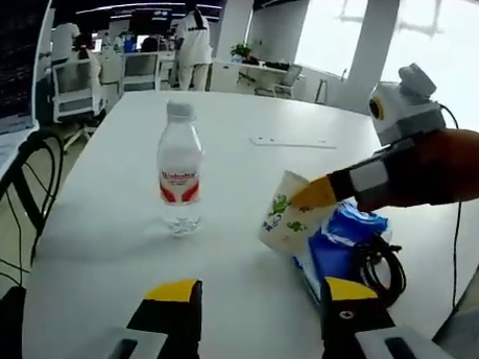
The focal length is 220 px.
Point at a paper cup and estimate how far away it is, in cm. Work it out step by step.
Location: (288, 225)
Edge pixels: (269, 204), (317, 228)
Apparent size = √((317 - 269)² + (228 - 204)²) = 54 px
Actual size ≈ 5.8 cm
Distance = focal length · actual size / apparent size = 220 · 5.8 / 54 = 23.6 cm
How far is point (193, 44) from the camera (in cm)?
213.1
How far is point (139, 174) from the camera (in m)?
0.371
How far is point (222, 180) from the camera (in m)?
0.412
